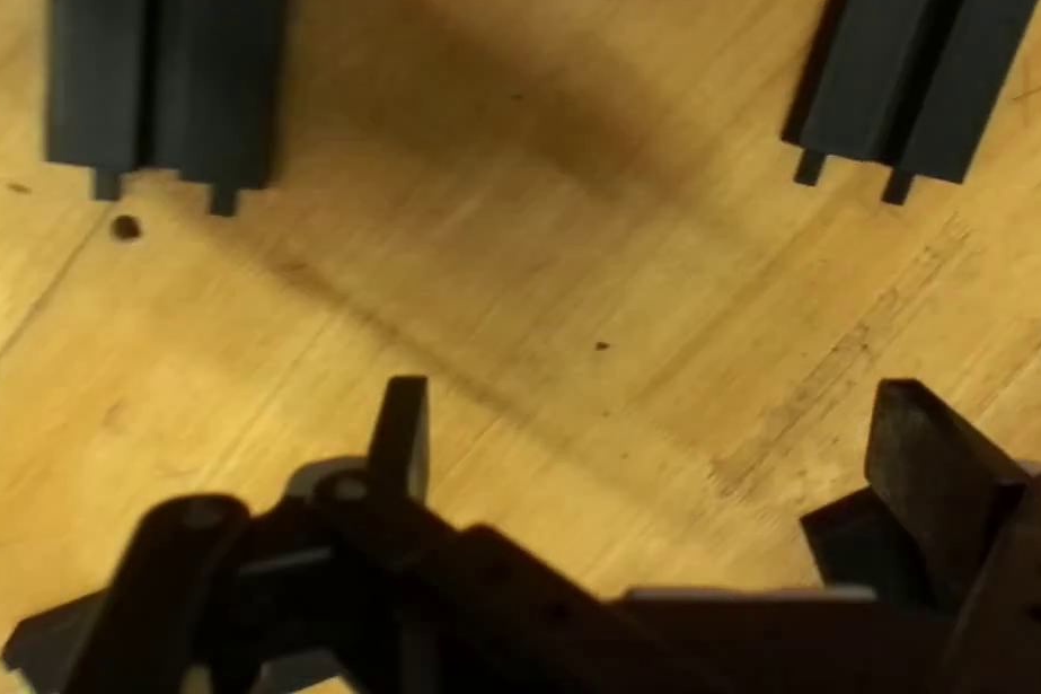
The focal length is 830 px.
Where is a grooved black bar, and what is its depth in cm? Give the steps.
Pixel: (94, 12)
Opposite edges: (51, 37), (145, 41)
Size in the image = sqrt((145 - 51)^2 + (41 - 37)^2) = 94 px
True size: about 2.6 cm
Depth = focal length * true size / size in the image = 830 * 2.6 / 94 = 23.0 cm
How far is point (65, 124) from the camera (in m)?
0.248
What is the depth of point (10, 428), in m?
0.284
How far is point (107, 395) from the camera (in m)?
0.284
